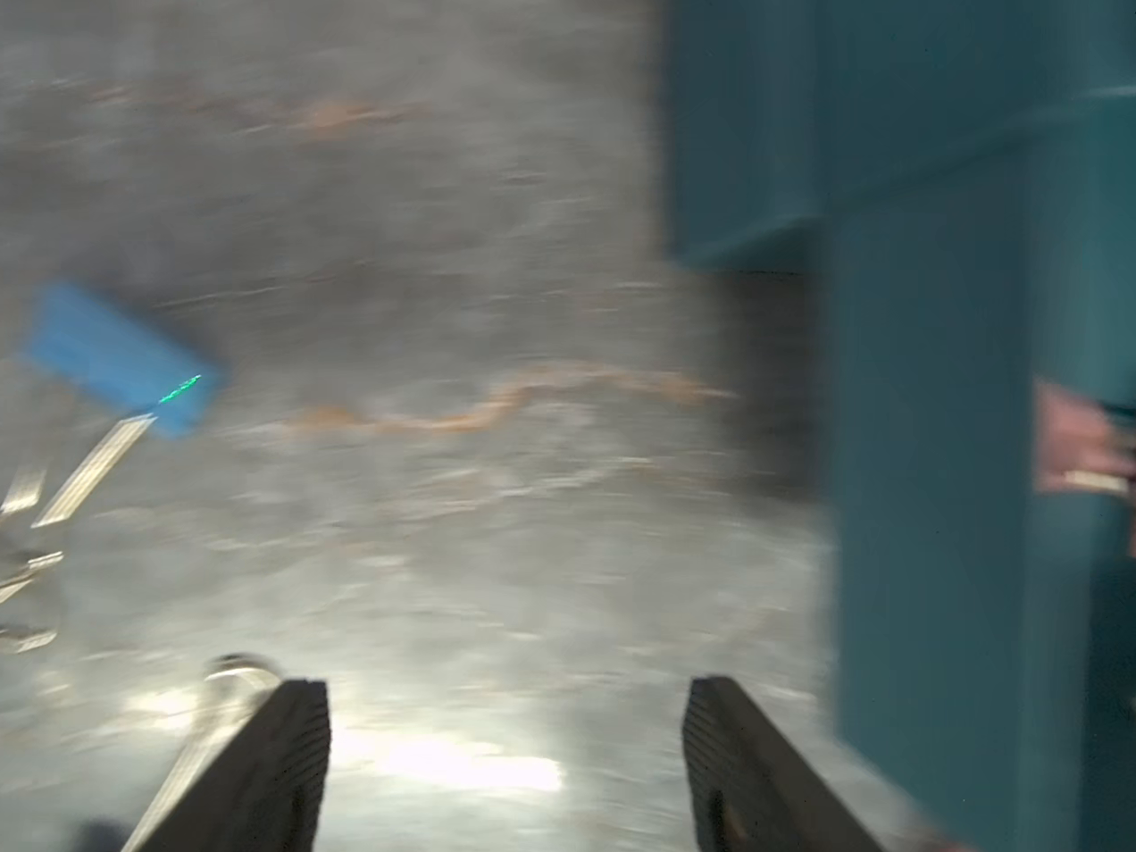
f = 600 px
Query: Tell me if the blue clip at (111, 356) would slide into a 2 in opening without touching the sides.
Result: yes
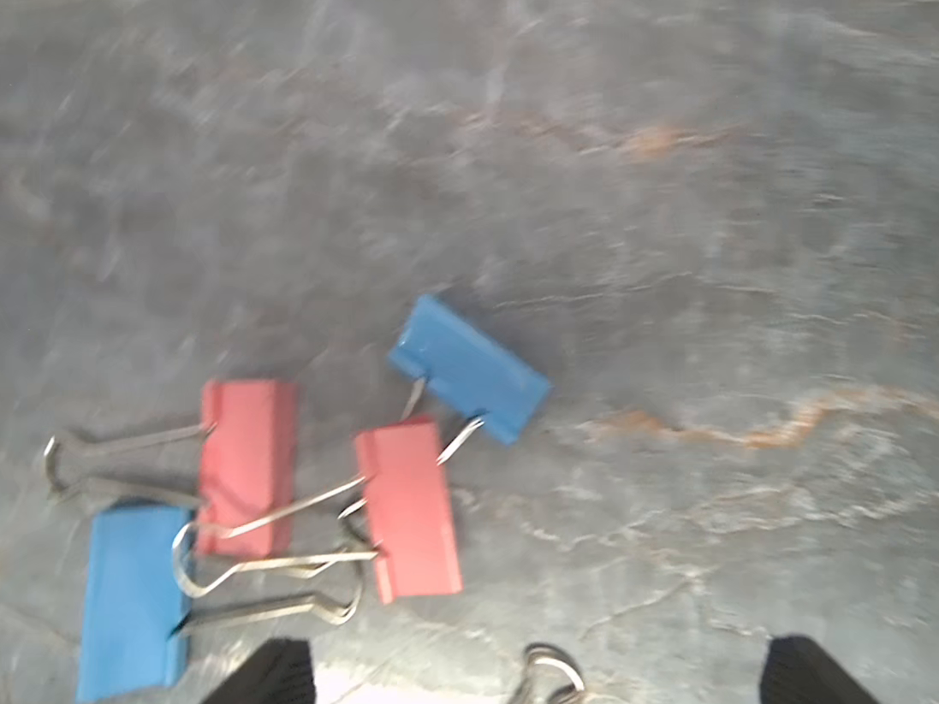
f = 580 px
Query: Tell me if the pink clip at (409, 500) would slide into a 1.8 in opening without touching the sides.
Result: yes
